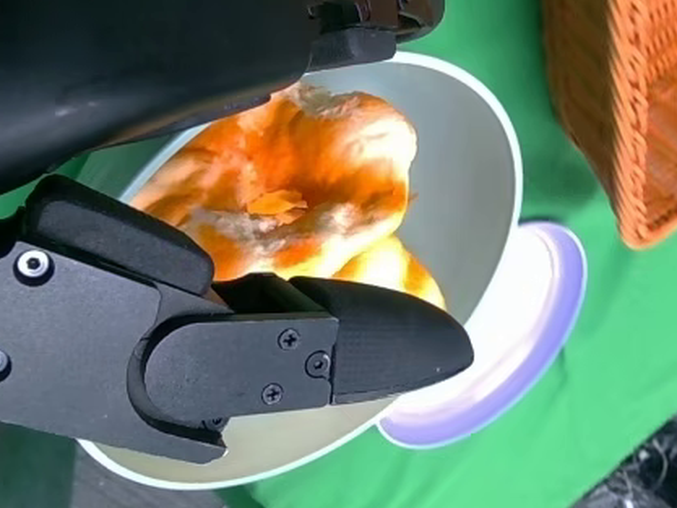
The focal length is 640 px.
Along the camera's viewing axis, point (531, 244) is 45.2 cm out.
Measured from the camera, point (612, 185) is 35.2 cm away.
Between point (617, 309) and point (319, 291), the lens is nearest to point (319, 291).
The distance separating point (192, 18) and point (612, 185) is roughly 31.9 cm.
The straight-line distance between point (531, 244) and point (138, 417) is 38.8 cm.
